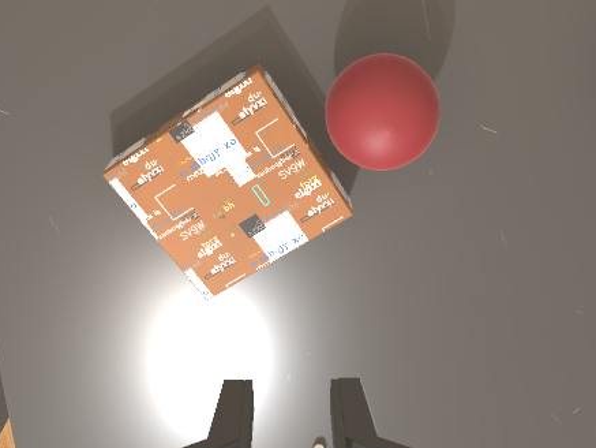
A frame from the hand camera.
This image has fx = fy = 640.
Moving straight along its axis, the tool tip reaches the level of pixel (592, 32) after 8.2 inches.
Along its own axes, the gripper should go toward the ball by 1.7 inches right and 1.4 inches up.
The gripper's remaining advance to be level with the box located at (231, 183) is 7.1 inches.
